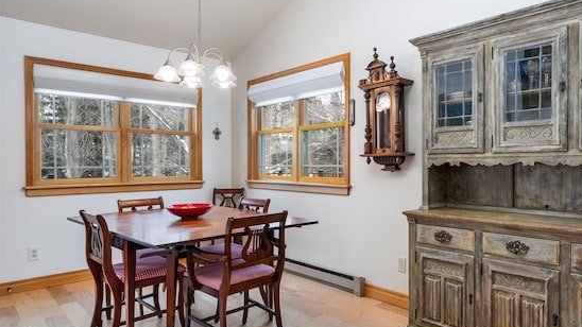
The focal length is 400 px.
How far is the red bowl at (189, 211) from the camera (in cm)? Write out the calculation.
Endpoints: (166, 209), (212, 206)
Real size: about 34.6 cm
Apparent size = sqrt((212 - 166)^2 + (209 - 206)^2) = 46 px
Distance from the camera = focal length * real size / apparent size = 400 * 34.6 / 46 = 300.9 cm
